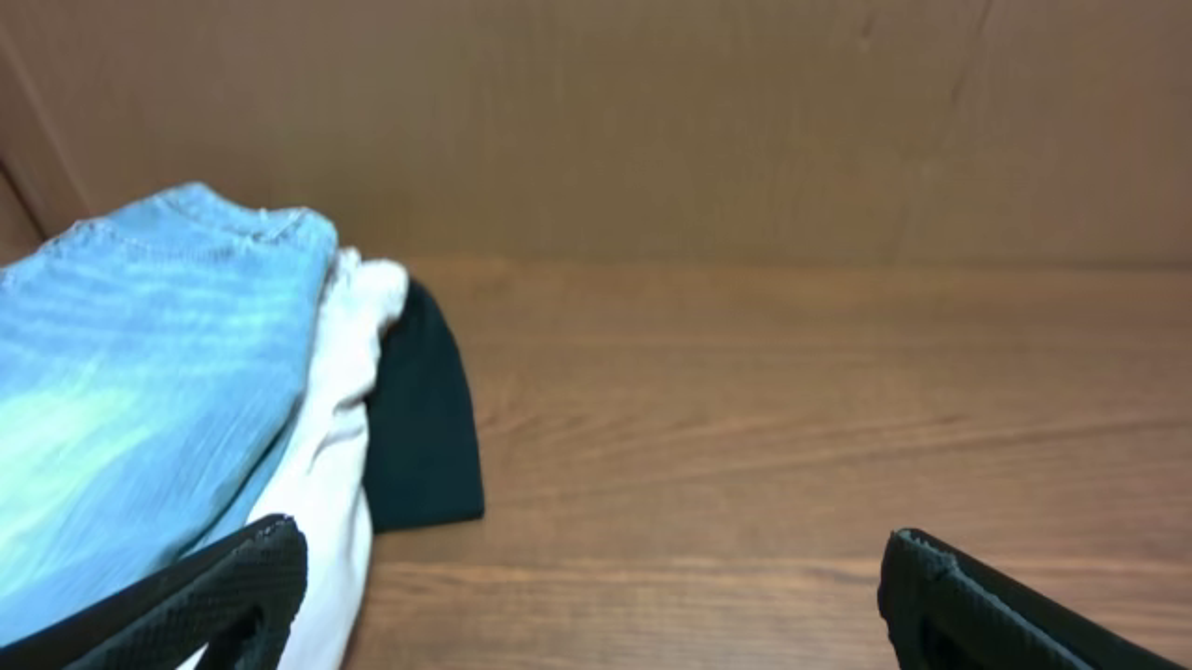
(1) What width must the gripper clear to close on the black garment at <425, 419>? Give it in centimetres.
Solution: I'd estimate 6.9 cm.
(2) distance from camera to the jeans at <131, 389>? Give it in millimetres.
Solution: Roughly 336 mm.
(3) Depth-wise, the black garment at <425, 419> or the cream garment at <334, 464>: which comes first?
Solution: The cream garment is closer to the camera.
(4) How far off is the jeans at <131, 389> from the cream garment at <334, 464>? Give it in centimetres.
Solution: Best guess: 13.1 cm.
